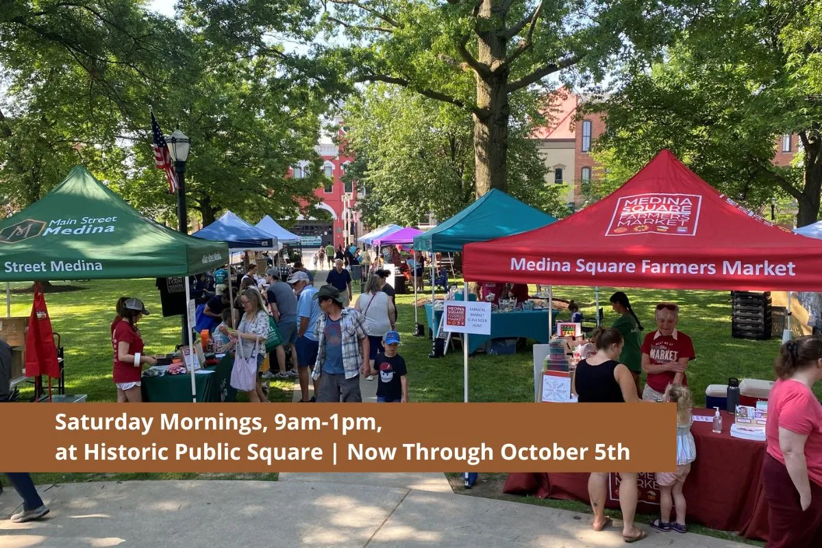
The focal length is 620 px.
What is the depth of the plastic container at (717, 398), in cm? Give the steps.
Opposite edges: (720, 384), (721, 409)
Physical size ≈ 24.3 cm
Size in the image = √((721 − 720)² + (409 − 384)²) = 25 px
Depth = focal length × physical size ÷ size in the image = 620 × 24.3 ÷ 25 = 602.6 cm
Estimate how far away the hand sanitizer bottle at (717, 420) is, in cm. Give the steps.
Opposite edges: (717, 407), (716, 433)
Physical size ≈ 20.6 cm
Size in the image = √((717 − 716)² + (433 − 407)²) = 26 px
Depth = focal length × physical size ÷ size in the image = 620 × 20.6 ÷ 26 = 491.2 cm
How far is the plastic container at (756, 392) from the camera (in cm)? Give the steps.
Opposite edges: (739, 385), (772, 385)
Physical size ≈ 30.9 cm
Size in the image = 772 − 739 = 33 px
Depth = focal length × physical size ÷ size in the image = 620 × 30.9 ÷ 33 = 580.5 cm
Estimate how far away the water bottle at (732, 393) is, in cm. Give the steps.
Opposite edges: (734, 377), (732, 413)
Physical size ≈ 31.8 cm
Size in the image = √((734 − 732)² + (413 − 377)²) = 36 px
Depth = focal length × physical size ÷ size in the image = 620 × 31.8 ÷ 36 = 547.7 cm
